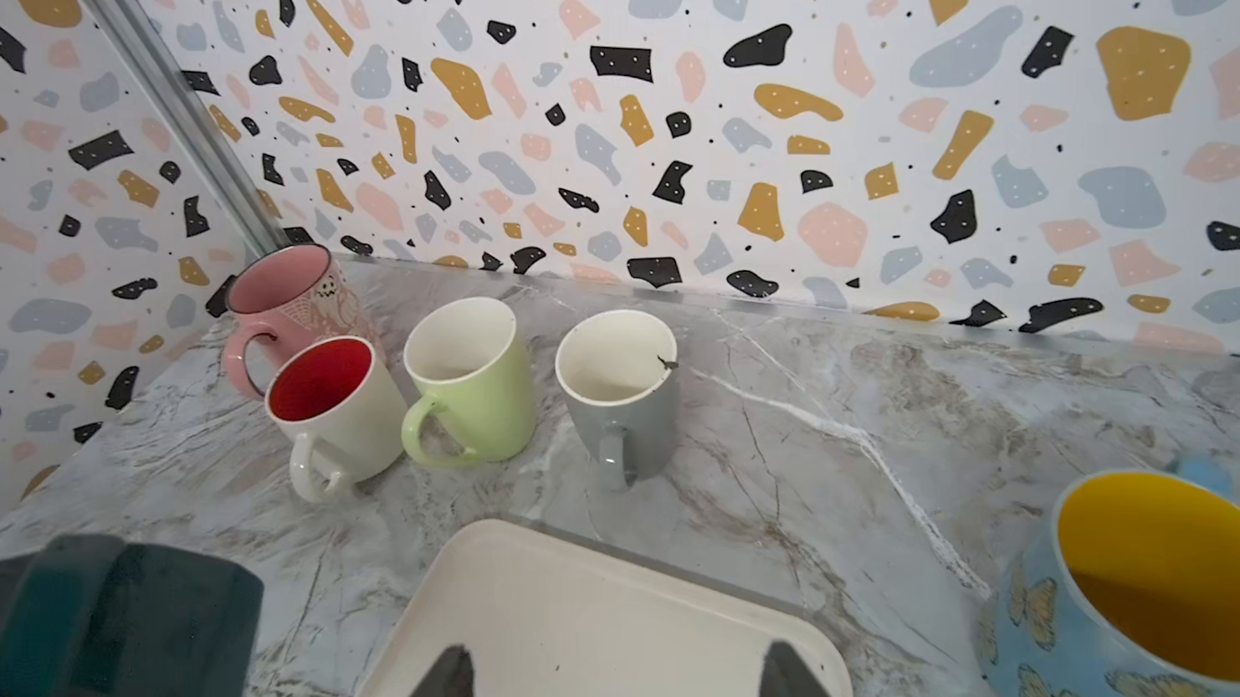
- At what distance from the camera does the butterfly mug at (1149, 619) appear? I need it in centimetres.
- 28 centimetres
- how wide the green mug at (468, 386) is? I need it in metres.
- 0.09 metres
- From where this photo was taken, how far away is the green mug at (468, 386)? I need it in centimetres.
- 38 centimetres
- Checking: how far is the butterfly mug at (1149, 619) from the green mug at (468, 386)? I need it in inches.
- 15 inches
